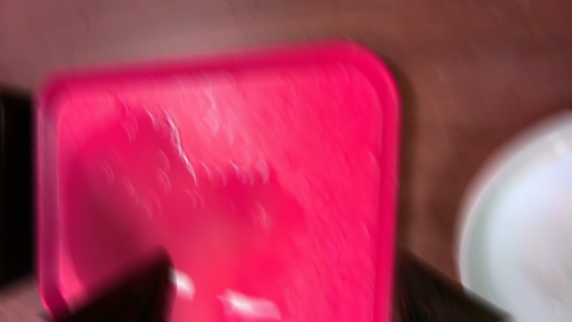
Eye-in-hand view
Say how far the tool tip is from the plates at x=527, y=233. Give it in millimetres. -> 186 mm
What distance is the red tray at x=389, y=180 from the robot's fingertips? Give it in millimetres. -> 146 mm
